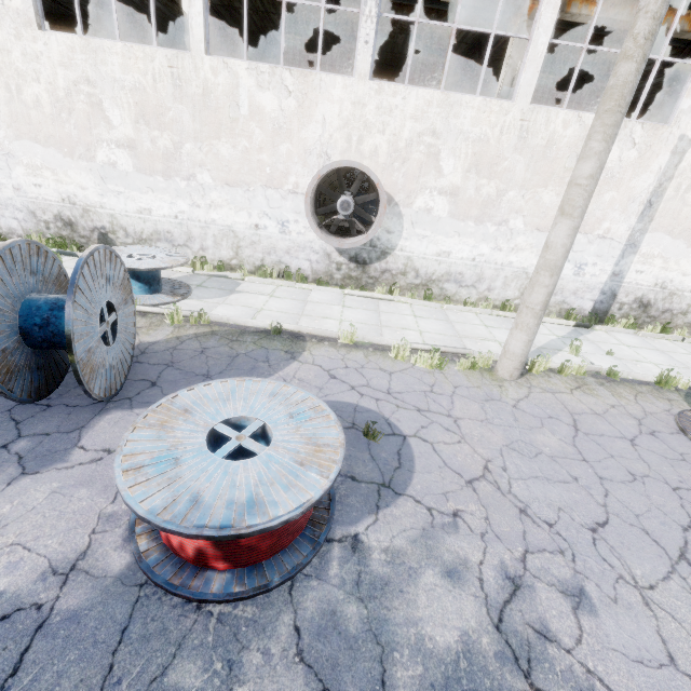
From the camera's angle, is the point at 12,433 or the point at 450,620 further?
the point at 12,433

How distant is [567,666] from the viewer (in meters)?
2.81

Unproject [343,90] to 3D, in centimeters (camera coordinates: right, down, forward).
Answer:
(-4, -646, 874)

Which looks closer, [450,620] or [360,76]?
[450,620]

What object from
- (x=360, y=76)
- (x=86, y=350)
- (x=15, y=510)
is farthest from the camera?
(x=360, y=76)

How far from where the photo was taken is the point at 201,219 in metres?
10.3

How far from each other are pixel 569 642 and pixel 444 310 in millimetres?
8270

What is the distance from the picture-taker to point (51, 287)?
15.8 feet

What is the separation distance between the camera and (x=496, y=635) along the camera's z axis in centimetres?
294

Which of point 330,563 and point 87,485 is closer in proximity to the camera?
point 330,563

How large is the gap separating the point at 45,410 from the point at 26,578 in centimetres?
241

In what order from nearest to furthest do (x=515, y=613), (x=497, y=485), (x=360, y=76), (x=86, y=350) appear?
(x=515, y=613) → (x=86, y=350) → (x=497, y=485) → (x=360, y=76)

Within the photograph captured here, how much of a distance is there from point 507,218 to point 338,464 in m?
9.47

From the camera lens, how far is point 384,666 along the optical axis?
8.71ft

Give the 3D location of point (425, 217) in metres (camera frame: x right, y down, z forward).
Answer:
(2.33, -3.70, 10.00)

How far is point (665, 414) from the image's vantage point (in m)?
6.61

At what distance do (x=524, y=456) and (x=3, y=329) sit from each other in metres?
6.81

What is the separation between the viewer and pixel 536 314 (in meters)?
6.36

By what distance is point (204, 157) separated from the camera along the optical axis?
376 inches

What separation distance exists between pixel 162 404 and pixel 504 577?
390 centimetres

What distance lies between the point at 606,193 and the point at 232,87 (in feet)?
34.0

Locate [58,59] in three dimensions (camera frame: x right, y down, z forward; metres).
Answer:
(-7.23, -7.21, 8.72)

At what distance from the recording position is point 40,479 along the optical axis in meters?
3.68
